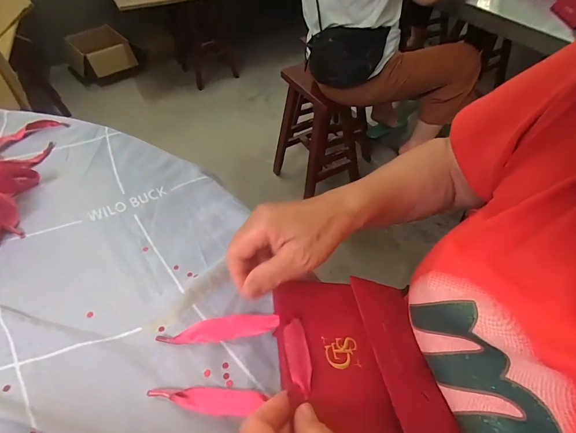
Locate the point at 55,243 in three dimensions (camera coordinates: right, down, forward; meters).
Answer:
(-0.263, 0.030, 0.373)

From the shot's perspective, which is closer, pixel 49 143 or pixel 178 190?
pixel 178 190

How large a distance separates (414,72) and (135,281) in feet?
3.74

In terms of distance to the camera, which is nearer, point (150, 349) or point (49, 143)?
point (150, 349)

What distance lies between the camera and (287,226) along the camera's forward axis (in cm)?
27.2

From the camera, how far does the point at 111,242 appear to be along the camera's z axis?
0.37 metres

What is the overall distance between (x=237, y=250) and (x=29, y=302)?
8.72 inches

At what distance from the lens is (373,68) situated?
1.05 m

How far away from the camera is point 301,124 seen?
1648 mm

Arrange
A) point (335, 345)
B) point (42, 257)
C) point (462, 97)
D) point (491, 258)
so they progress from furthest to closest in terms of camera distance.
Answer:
1. point (462, 97)
2. point (42, 257)
3. point (335, 345)
4. point (491, 258)

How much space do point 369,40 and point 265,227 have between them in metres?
0.96

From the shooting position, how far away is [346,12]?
3.142ft

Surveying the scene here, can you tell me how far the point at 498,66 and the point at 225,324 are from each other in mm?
2700

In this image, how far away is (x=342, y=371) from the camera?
0.26 m

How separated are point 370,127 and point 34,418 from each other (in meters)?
1.64

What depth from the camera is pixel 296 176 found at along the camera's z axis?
184.7 cm

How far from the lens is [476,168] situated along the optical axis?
30.1 centimetres

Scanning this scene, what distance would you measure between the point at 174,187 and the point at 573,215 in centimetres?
39.4

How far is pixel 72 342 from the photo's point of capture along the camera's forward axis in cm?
29.4

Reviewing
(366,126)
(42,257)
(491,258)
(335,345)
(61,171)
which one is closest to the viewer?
(491,258)

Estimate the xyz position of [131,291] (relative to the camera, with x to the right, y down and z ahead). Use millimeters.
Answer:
(-157, 75, 331)

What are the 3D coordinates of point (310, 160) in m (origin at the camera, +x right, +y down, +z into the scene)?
(0.101, -0.250, 1.466)

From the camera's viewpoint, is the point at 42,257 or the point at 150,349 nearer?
the point at 150,349
